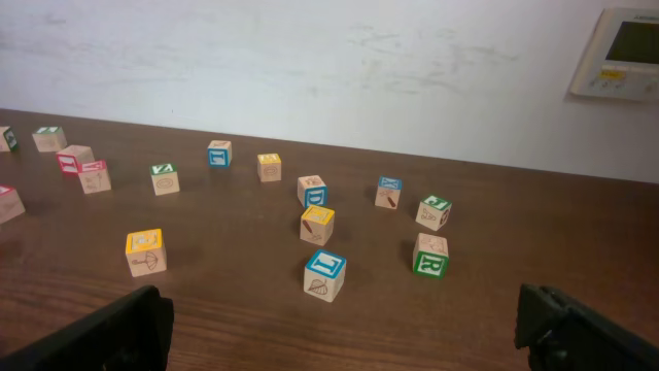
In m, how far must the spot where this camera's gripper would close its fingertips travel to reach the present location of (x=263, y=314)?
0.220

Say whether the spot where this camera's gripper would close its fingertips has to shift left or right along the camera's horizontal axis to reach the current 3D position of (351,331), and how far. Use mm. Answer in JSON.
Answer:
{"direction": "right", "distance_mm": 22}

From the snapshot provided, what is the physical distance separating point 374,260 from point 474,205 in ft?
0.688

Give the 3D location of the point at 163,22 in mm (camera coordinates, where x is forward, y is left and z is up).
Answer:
(553, 272, 270)

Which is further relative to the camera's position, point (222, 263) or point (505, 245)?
point (505, 245)

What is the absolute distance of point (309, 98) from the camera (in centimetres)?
59.2

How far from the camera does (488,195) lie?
1.690 ft

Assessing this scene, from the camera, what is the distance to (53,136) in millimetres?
513

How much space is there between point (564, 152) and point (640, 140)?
0.119 m

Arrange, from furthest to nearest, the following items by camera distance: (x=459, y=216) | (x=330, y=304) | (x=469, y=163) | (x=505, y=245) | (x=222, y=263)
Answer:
(x=469, y=163), (x=459, y=216), (x=505, y=245), (x=222, y=263), (x=330, y=304)

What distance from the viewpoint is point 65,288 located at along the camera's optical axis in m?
0.299

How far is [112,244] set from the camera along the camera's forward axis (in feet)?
1.159

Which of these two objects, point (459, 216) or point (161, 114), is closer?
point (459, 216)

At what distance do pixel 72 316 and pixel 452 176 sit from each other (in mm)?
526

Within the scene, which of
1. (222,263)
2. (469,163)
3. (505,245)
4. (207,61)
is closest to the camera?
(222,263)

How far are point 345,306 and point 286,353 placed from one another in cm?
7.0

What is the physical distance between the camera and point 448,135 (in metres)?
0.600

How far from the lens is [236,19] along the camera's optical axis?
540 millimetres

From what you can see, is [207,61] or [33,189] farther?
[207,61]

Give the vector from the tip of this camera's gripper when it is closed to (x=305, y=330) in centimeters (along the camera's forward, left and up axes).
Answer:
(18.7, 1.8, -8.9)

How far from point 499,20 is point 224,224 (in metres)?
0.496

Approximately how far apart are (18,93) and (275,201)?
59.9 centimetres

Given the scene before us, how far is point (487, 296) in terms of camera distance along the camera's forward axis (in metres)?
0.333

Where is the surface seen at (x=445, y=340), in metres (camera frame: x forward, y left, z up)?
(0.285, -0.102, -0.134)

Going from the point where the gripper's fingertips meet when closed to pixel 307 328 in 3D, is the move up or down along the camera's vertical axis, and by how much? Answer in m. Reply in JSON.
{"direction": "down", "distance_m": 0.088}

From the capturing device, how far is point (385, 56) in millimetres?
544

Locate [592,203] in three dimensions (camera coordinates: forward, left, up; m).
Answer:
(0.520, -0.418, -0.030)
